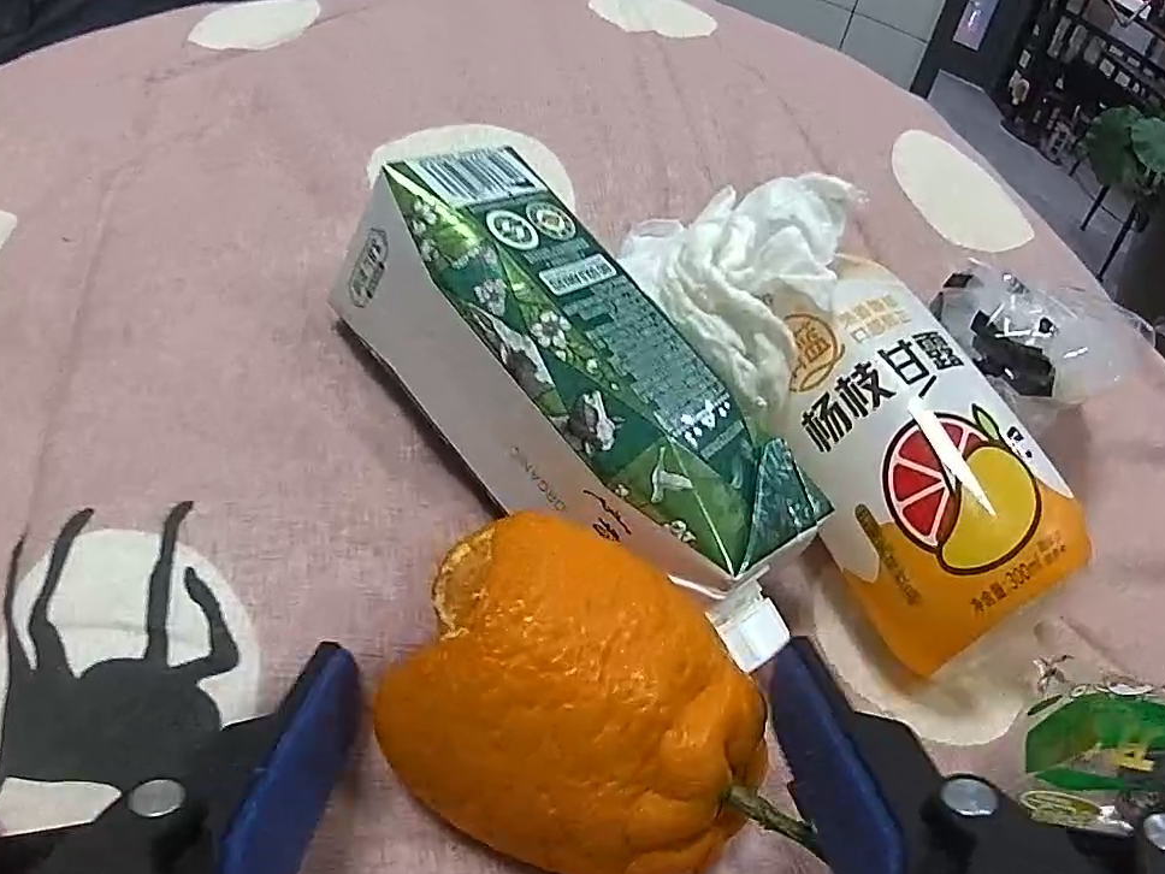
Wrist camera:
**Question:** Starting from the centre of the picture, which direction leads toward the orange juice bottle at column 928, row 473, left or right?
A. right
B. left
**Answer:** A

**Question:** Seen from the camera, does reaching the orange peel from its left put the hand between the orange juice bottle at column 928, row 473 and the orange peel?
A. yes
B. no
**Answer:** B

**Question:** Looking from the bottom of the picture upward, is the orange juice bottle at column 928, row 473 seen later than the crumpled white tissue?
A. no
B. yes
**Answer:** A

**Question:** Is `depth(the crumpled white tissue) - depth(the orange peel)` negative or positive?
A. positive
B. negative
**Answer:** A

